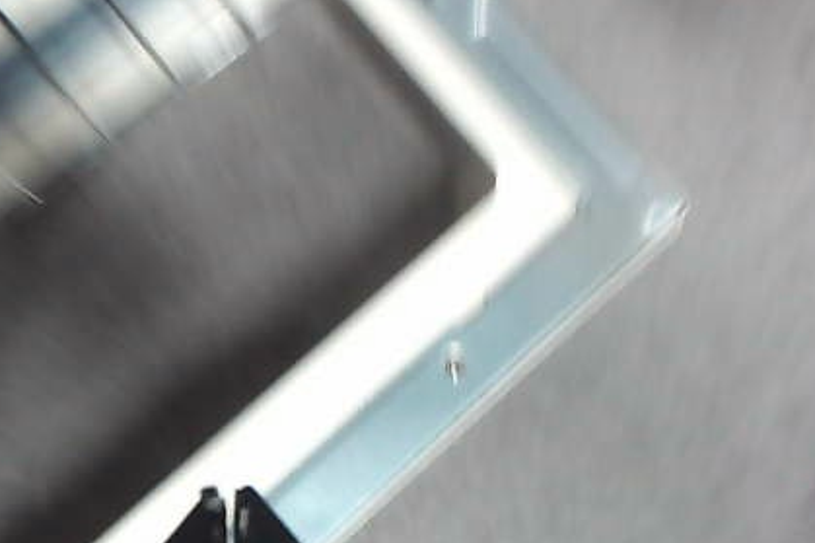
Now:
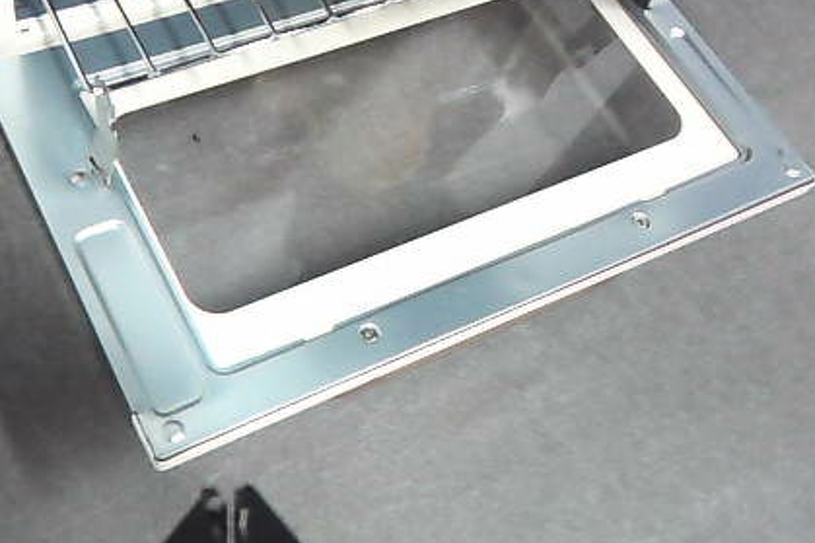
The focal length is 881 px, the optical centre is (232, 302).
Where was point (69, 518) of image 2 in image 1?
out of view
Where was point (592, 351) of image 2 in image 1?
[431, 495]
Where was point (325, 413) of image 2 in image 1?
out of view
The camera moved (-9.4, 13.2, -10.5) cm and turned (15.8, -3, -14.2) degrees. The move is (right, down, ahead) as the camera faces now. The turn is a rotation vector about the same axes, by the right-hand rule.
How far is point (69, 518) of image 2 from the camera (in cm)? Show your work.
Match in image 1: out of view, so can't triangulate
Depth by eye ~ 30.1 cm
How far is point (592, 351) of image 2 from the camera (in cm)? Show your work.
Match in image 1: (431, 495)
Lens distortion: small
Without the rotation = (431, 495) rotated by (-15.8, 3, 14.2) degrees = (413, 833)
Shift in y = 833 - 351 = 482 px
Pixels from centre = 833 - 302 = 531 px
Depth = (focal length * move down - pixels from centre * move ahead) / shift = (881 * 13.2 - 531 * (-10.5)) / 482 = (11629.2 - (-5575.5)) / 482 = 17204.7 / 482 = 35.7 cm
